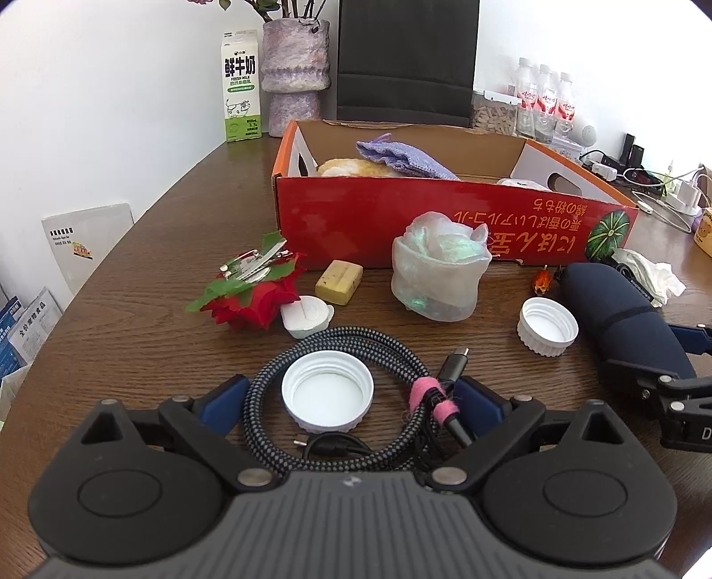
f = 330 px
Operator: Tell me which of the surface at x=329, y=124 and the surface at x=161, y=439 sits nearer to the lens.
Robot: the surface at x=161, y=439
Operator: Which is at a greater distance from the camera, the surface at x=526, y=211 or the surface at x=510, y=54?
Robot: the surface at x=510, y=54
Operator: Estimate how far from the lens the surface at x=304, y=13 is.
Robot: ~42.7 centimetres
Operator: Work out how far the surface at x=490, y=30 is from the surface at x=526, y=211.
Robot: ~62.8 centimetres
